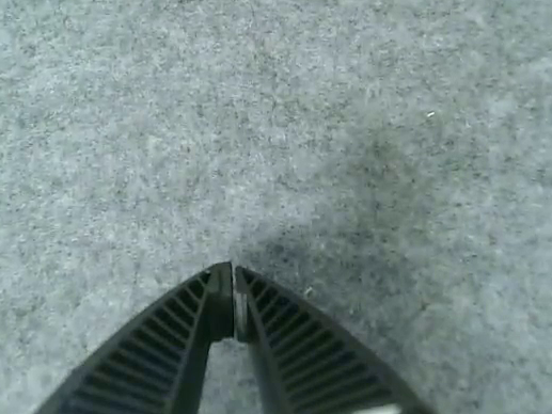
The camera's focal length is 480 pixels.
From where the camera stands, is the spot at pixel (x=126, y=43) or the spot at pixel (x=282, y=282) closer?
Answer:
The nearer one is the spot at pixel (x=282, y=282).
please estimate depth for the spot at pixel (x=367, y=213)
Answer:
Its depth is about 7.0 in.
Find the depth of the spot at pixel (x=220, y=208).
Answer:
The depth is 7.0 in.
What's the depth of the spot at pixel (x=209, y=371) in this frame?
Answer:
Estimated at 6.2 in.
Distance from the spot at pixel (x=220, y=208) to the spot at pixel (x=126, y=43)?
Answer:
Around 3.6 in, point to point.
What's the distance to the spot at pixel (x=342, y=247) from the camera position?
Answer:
Somewhere near 6.8 in.
